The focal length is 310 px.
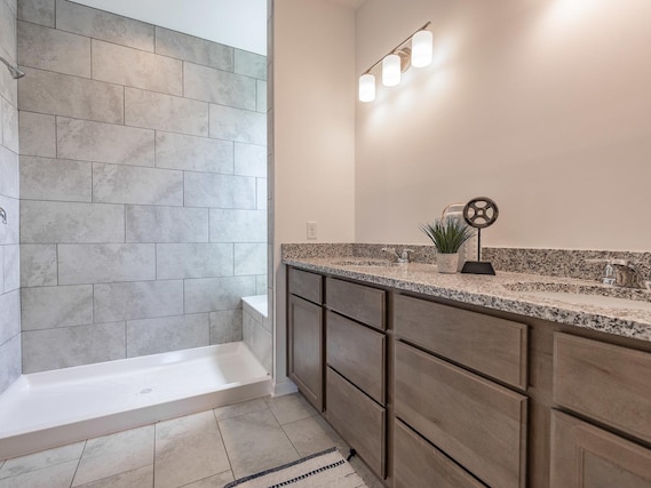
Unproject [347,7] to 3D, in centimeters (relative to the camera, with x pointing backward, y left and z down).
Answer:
(-221, -15, -168)

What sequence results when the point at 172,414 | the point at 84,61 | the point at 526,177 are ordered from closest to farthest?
the point at 526,177 < the point at 172,414 < the point at 84,61

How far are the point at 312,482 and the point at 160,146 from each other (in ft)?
8.17

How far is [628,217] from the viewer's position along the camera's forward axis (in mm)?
993

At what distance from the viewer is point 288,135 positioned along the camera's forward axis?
2.01 meters

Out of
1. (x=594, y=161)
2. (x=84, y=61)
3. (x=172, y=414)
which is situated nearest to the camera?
(x=594, y=161)

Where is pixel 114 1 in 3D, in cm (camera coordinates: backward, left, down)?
(-221, 149, -172)

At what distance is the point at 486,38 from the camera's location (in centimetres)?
139

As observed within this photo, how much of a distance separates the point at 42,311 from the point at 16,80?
1580mm

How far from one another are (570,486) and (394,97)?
191 cm

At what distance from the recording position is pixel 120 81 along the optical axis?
2374 millimetres

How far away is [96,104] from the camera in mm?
2303

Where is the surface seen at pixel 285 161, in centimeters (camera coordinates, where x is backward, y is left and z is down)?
(-201, 26, -53)

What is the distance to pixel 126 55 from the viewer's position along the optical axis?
2.39 metres

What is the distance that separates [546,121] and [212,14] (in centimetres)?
241

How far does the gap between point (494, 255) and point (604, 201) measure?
16.7 inches

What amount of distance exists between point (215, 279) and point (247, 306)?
0.39m

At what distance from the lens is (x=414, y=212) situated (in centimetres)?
181

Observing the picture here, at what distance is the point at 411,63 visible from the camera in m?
1.75

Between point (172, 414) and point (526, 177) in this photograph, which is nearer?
point (526, 177)

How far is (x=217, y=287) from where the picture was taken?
2.74m

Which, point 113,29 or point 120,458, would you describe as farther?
point 113,29
